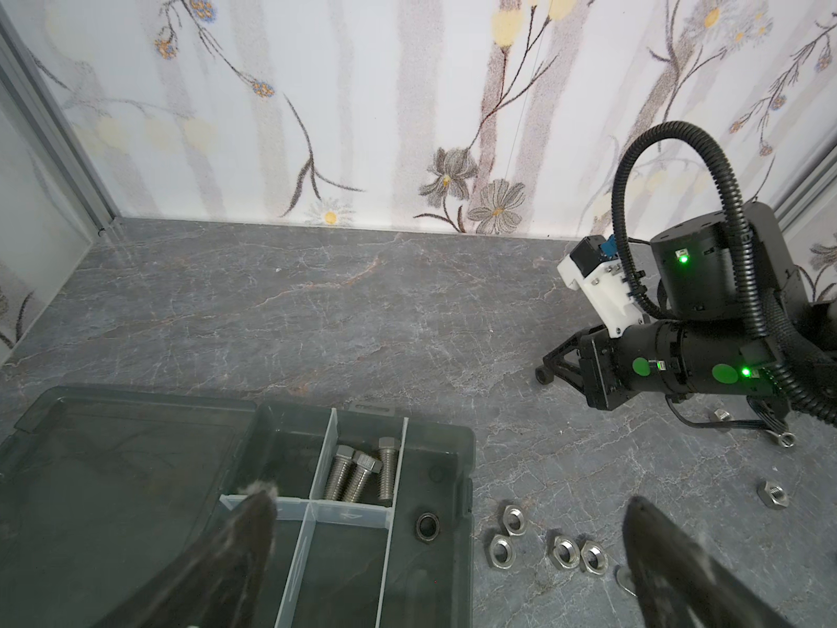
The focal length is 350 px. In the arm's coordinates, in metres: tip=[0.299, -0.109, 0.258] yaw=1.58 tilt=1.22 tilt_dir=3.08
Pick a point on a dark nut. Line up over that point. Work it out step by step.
Dark nut: pixel (427, 526)
Where the gripper would land: (387, 607)
Offset right in the image ≈ 0.029 m
Offset up in the image ≈ 0.054 m
Image right, in the arm's axes = (cos(yaw), sin(yaw)) = (cos(1.58), sin(1.58)) = (-0.009, 1.000)
Image up, in the arm's axes = (-sin(yaw), cos(yaw)) = (-1.000, -0.009)
Move = offset right × image right + offset up × image up = 0.029 × (-0.009, 1.000) + 0.054 × (-1.000, -0.009) = (-0.054, 0.029) m
Goal = tip + move = (0.299, -0.109) + (-0.054, 0.029) = (0.245, -0.080) m
Length of the move = √((-0.054)² + 0.029²) = 0.061 m
Lined up before the move (within 0.02 m)? 0.061 ≥ 0.02, so no
